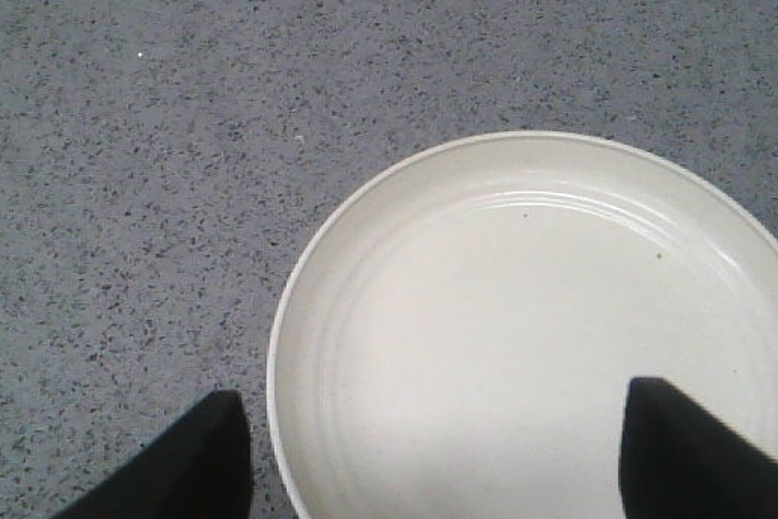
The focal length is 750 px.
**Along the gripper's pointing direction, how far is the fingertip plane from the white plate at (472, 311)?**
approximately 161 mm

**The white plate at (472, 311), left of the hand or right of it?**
right

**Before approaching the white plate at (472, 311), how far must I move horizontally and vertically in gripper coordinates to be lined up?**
right by 18 mm / down by 59 mm

